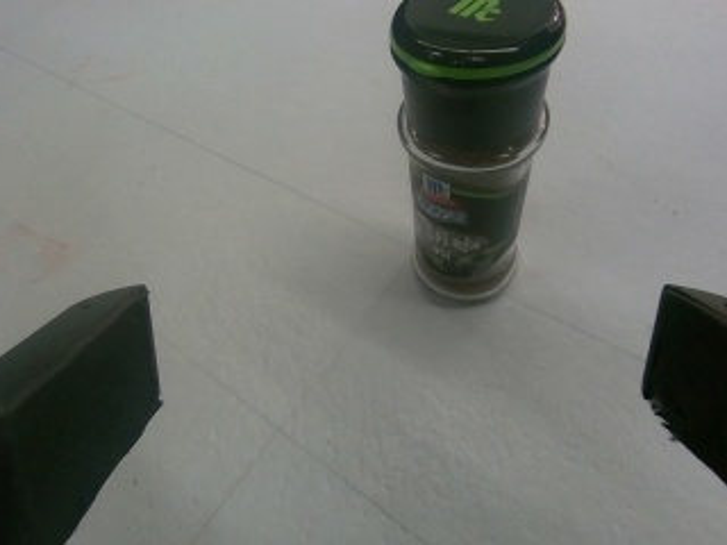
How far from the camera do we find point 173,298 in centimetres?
21.8

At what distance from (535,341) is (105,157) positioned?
0.25 metres

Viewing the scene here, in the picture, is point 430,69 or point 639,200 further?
point 639,200

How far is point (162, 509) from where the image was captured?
6.70 inches

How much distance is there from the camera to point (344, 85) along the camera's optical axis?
28.4cm

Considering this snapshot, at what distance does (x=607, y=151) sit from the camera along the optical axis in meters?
0.23

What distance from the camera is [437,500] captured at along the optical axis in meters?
0.16

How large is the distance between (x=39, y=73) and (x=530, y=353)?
0.37 metres

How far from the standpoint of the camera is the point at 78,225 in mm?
251

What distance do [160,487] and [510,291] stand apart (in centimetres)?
15.0

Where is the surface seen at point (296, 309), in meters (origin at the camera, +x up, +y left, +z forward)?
(-0.016, 0.028, 0.207)

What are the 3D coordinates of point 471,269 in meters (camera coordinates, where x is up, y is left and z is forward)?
(0.001, -0.038, 0.176)

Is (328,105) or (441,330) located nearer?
(441,330)

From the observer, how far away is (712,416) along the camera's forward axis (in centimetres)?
7.9

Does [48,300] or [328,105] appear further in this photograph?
[328,105]

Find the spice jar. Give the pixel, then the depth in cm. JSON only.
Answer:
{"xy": [471, 146], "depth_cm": 13.0}

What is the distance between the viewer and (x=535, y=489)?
0.16 metres
